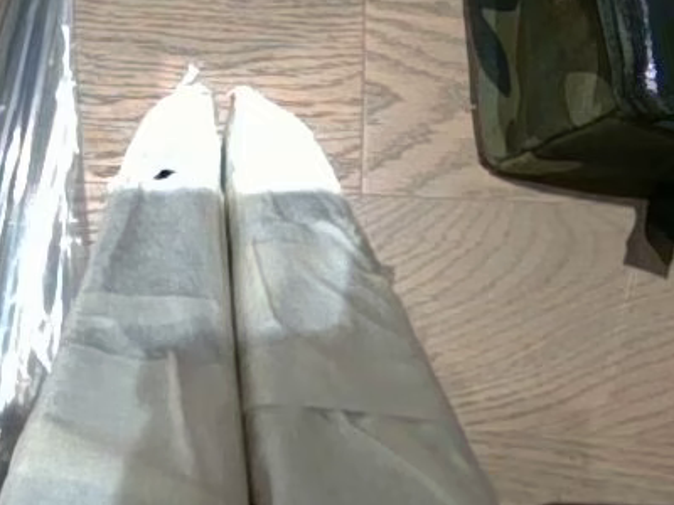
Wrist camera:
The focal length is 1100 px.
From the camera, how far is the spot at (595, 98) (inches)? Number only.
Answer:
21.2
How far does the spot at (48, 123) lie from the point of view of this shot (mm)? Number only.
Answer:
616
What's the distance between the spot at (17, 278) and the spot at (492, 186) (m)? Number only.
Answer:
0.285
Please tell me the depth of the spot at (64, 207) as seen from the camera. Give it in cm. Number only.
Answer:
61.1
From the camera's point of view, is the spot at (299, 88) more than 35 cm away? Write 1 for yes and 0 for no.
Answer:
1
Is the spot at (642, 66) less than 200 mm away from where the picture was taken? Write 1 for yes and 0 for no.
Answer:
0
